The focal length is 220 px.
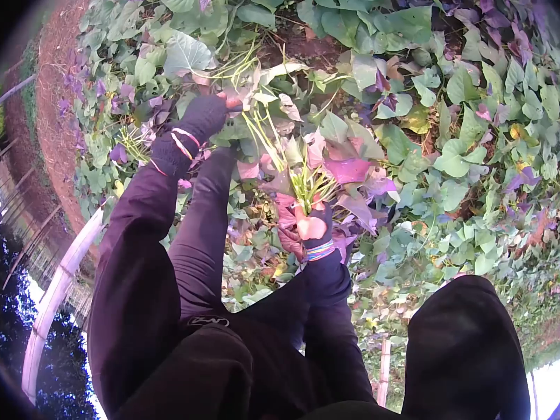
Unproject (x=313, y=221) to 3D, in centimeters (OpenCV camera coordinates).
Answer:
(5.9, 2.0, 37.2)

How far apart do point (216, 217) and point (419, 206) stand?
639 mm

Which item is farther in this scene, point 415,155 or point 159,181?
point 415,155

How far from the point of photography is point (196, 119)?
0.337 m

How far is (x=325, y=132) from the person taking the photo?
14.46 inches

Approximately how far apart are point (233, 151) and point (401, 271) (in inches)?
36.72

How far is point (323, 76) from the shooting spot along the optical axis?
20.13 inches

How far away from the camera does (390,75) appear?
0.468 m

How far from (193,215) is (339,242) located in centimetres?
34.5

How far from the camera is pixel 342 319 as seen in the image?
0.349 metres

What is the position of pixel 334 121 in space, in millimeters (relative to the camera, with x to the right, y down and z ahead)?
(102, -168, 375)

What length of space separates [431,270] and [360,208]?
3.391ft

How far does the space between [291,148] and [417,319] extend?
0.401m

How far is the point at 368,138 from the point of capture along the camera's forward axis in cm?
39.0

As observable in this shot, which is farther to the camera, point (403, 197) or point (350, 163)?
point (403, 197)

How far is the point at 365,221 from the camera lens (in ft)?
1.428

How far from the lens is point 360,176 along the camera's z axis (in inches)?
12.88

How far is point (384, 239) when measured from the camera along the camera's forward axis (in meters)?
0.651

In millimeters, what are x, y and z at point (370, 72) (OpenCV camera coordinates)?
(224, -355, 432)

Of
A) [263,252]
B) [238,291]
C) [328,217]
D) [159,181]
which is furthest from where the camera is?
[238,291]

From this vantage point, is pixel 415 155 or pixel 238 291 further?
pixel 238 291

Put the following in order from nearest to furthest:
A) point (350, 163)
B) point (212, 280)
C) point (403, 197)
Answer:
1. point (350, 163)
2. point (212, 280)
3. point (403, 197)

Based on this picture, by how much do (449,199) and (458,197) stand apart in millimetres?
45
